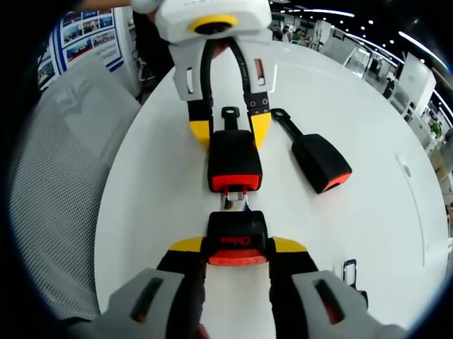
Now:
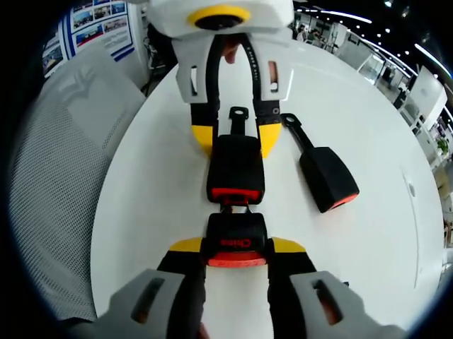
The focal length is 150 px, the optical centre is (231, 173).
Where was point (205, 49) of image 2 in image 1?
[198, 52]
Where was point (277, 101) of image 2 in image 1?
[265, 92]
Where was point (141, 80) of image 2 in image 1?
[133, 91]
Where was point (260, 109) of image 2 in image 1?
[251, 101]
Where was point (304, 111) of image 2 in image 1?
[292, 106]
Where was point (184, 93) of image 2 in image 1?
[181, 92]
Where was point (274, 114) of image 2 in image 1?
[263, 104]
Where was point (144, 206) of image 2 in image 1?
[146, 204]
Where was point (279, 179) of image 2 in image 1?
[273, 167]
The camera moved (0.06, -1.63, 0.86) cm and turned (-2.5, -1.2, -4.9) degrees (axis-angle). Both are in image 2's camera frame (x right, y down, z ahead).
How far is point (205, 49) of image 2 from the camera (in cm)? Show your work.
In image 1: (198, 52)
Lens distortion: too large to triangulate
Estimated depth ≈ 8.5 cm
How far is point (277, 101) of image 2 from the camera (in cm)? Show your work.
In image 1: (265, 92)
Lens distortion: too large to triangulate
Estimated depth ≈ 11.2 cm
